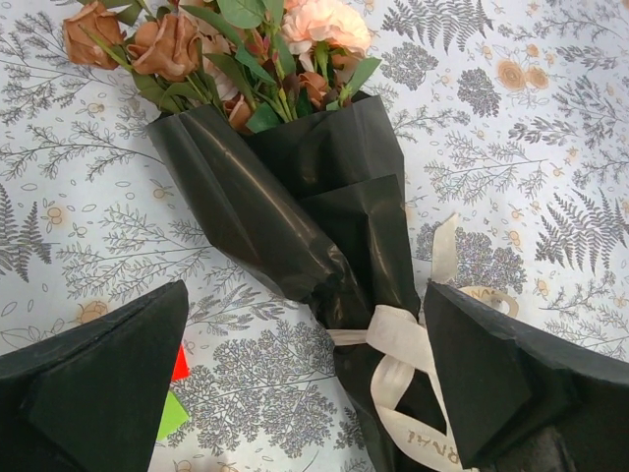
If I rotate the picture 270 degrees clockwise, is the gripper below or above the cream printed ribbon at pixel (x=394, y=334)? Below
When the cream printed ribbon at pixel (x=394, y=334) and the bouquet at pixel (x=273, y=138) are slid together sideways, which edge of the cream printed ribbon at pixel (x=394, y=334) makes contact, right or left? Left
